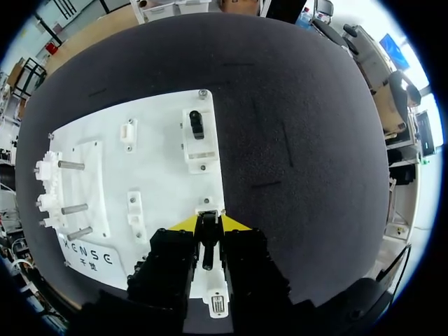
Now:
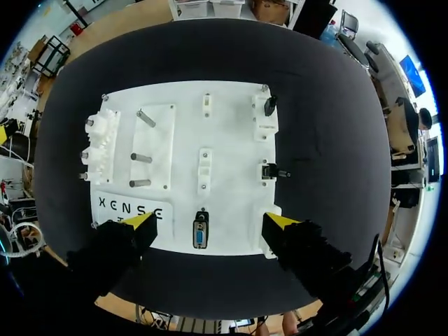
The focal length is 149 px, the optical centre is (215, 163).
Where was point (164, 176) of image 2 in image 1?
[101, 224]
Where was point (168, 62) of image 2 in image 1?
[100, 85]
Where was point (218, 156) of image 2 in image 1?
[149, 199]
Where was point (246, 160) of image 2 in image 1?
[182, 201]
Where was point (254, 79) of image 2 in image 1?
[192, 84]
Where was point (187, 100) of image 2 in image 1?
[111, 131]
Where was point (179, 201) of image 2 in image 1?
[121, 248]
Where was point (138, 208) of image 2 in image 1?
[92, 252]
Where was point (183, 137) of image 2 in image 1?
[110, 179]
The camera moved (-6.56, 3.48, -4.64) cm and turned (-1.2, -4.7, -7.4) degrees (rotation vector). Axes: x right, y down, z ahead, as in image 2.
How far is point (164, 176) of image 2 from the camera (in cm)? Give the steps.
Match in image 1: (101, 224)
Lens distortion: too large to triangulate
Depth ≈ 18.5 cm
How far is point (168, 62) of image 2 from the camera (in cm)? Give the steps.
Match in image 1: (100, 85)
Lens distortion: too large to triangulate
Depth ≈ 21.2 cm
